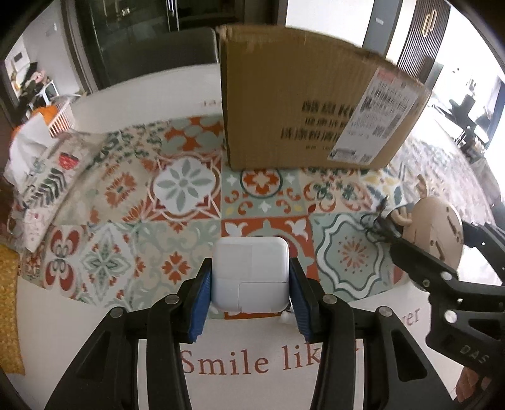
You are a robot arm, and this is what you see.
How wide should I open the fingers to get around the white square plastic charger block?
4.3 cm.
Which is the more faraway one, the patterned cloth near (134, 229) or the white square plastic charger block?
The patterned cloth.
